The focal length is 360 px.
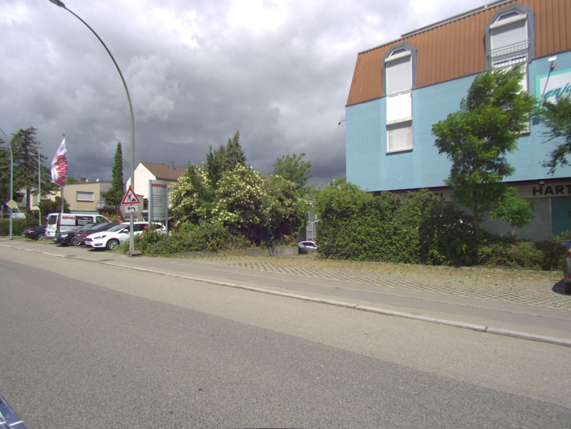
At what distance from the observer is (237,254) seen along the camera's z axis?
18383mm

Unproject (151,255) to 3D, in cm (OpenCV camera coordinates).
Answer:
(-562, 164, 1466)

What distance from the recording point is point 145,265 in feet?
40.1

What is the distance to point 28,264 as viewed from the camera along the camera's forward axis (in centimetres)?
1216

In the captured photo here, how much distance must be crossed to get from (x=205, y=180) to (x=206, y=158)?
3286mm

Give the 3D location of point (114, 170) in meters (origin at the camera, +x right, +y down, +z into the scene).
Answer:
(-22.69, -5.64, 46.29)

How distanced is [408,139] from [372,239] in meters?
5.91

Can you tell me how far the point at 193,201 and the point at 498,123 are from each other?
16.4m

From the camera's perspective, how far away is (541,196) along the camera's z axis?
16.4 metres

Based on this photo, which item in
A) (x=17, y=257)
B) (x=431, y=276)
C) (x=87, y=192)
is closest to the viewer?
(x=431, y=276)

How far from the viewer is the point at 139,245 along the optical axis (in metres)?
15.7

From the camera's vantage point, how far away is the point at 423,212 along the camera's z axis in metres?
14.7

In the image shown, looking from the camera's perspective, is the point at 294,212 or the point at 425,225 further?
the point at 294,212

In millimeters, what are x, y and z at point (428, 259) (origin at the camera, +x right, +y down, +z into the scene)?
(5591, 1700, 14236)

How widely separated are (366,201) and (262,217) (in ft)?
20.6

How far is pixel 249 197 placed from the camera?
62.1 ft

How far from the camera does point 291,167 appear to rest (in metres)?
54.4

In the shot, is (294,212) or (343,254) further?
(294,212)

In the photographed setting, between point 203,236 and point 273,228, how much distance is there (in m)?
5.22

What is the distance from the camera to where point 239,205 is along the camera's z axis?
19281mm

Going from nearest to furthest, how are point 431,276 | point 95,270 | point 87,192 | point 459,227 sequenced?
point 431,276, point 95,270, point 459,227, point 87,192

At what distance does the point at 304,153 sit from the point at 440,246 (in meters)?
43.3

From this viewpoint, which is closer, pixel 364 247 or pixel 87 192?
pixel 364 247
